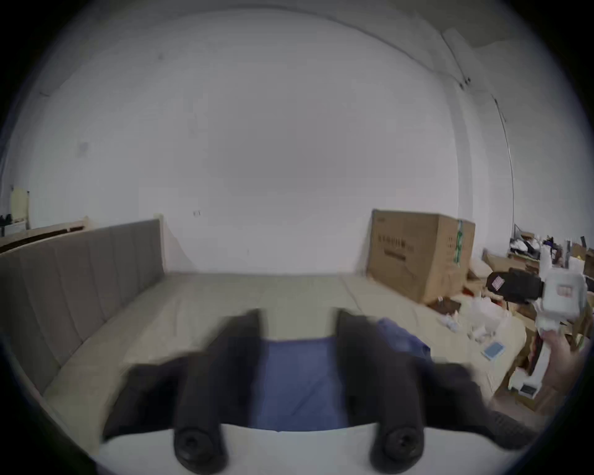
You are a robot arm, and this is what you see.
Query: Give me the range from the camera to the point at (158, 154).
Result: It's 87.5 centimetres away.
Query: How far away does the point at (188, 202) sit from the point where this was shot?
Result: Depth: 99.4 centimetres.
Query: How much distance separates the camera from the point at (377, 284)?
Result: I'd say 107.0 centimetres.
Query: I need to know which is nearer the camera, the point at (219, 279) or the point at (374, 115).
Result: It looks like the point at (219, 279) is nearer.
